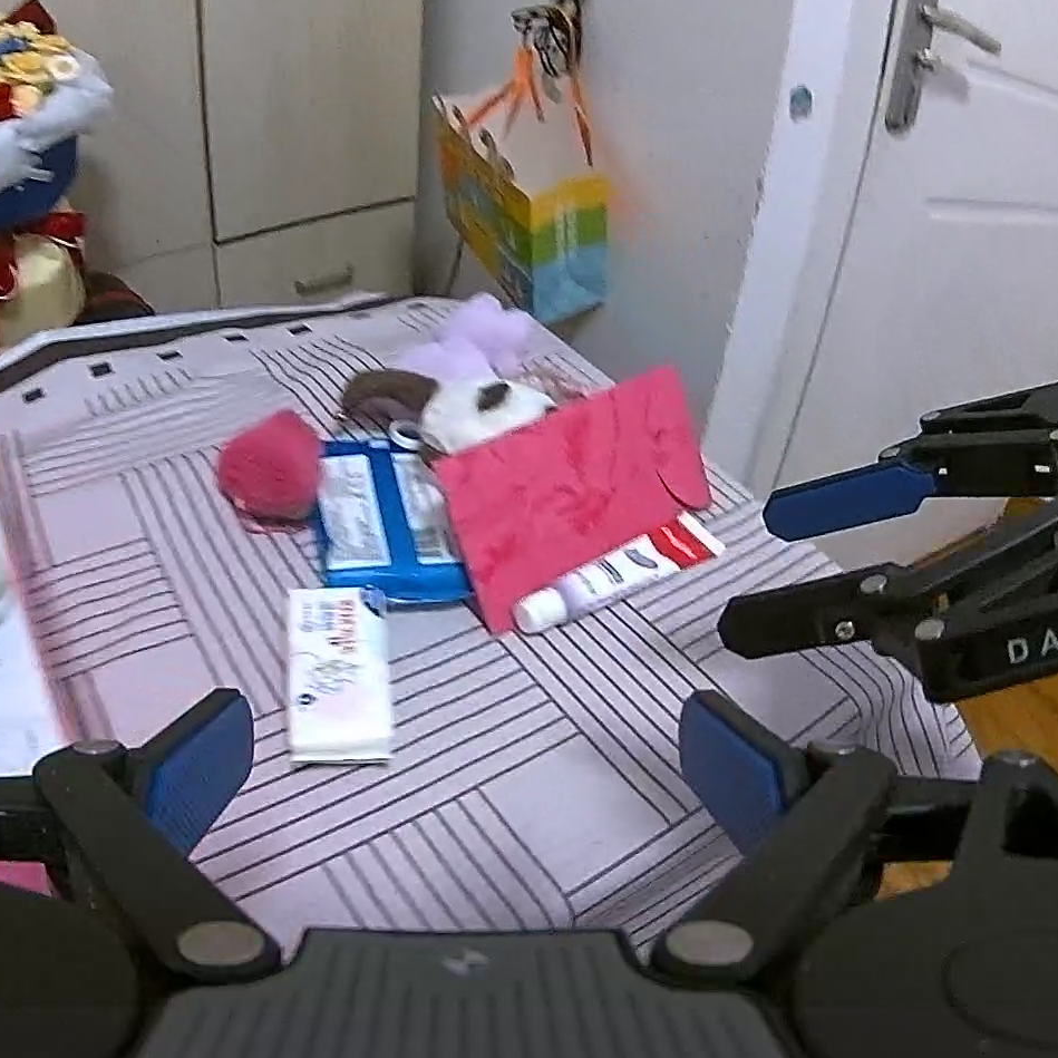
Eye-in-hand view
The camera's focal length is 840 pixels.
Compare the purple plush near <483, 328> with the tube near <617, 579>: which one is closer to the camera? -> The purple plush near <483, 328> and the tube near <617, 579> differ in depth, and the closer of them is the tube.
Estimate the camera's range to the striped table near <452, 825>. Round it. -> From the viewpoint of this photo, the striped table near <452, 825> is 31 centimeters away.
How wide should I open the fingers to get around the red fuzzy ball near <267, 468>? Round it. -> The red fuzzy ball near <267, 468> has a width of 6 centimeters.
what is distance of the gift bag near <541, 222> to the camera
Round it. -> The gift bag near <541, 222> is at a depth of 86 centimeters.
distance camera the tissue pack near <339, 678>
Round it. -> In camera coordinates, the tissue pack near <339, 678> has a depth of 34 centimeters.
